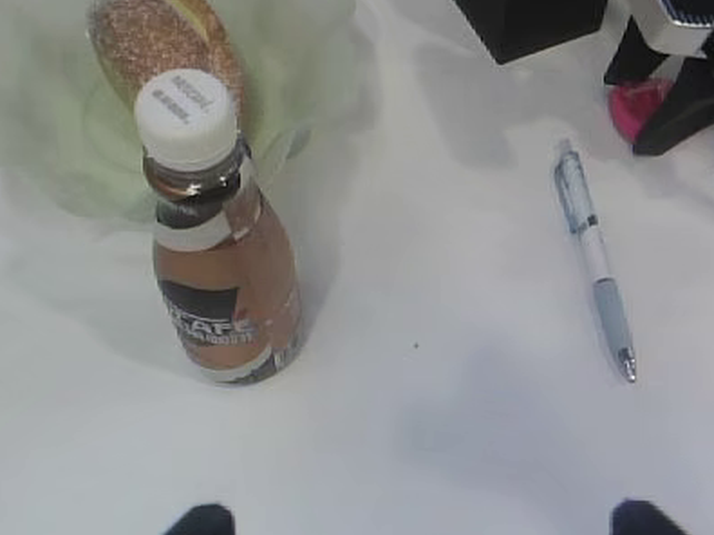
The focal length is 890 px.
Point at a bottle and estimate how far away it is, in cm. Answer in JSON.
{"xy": [225, 261], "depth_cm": 33.9}
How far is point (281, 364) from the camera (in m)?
0.419
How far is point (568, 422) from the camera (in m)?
0.421
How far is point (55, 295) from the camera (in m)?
0.445
